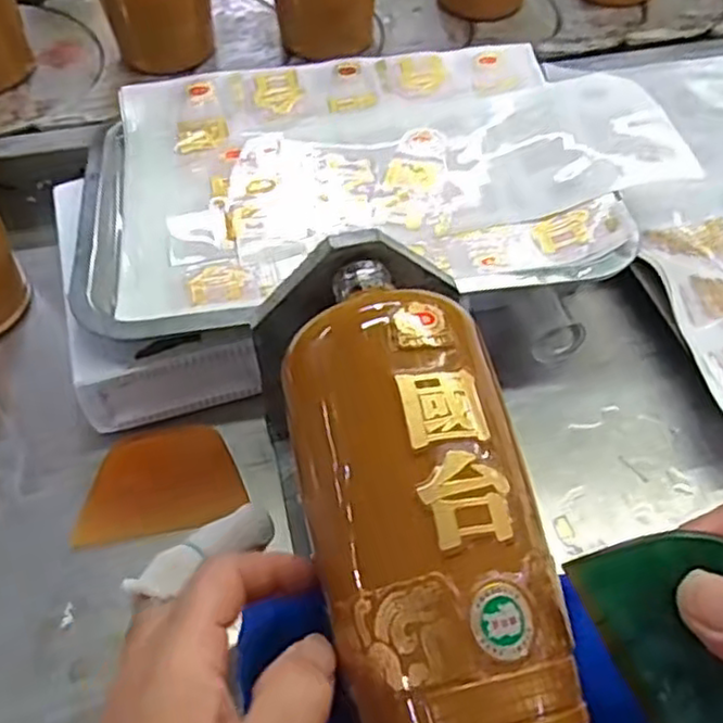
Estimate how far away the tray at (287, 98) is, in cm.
44.0
